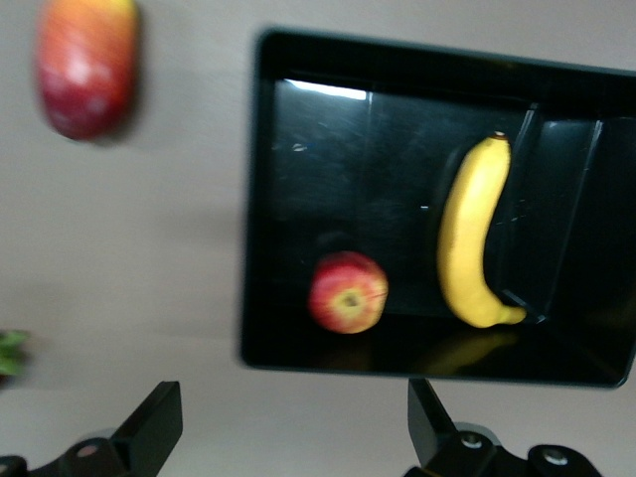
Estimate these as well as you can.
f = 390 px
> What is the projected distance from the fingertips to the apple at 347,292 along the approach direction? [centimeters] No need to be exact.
Around 16 cm
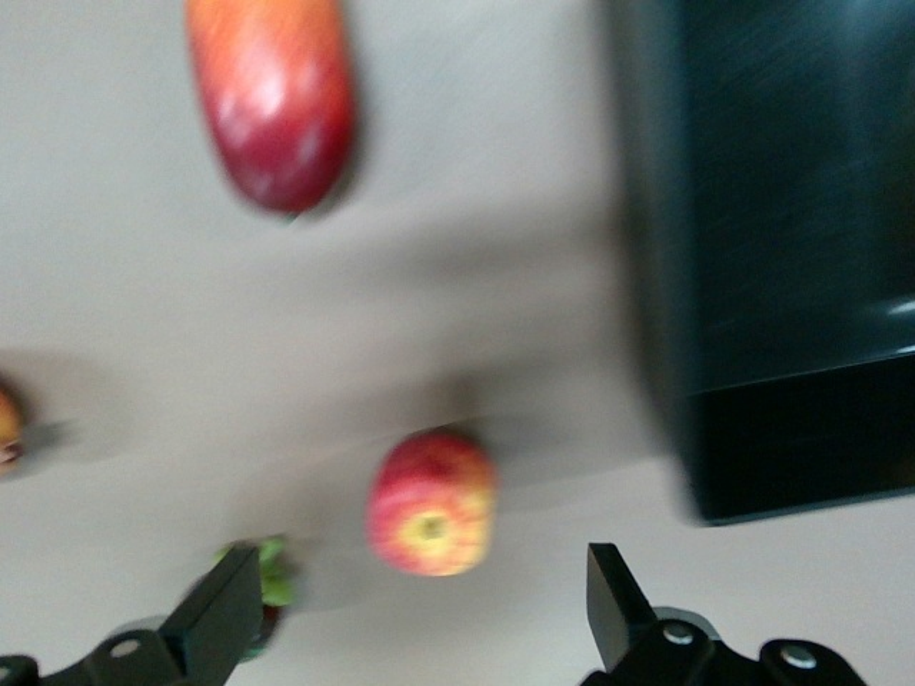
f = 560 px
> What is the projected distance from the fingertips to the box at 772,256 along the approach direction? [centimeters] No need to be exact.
Around 14 cm
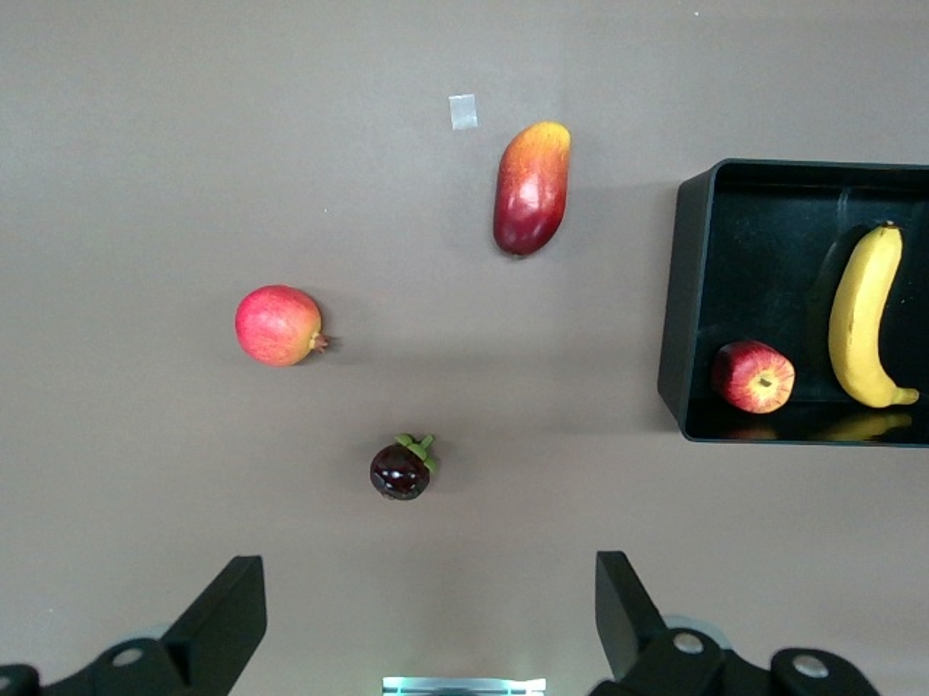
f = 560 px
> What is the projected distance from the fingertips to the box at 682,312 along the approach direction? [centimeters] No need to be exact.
Around 35 cm
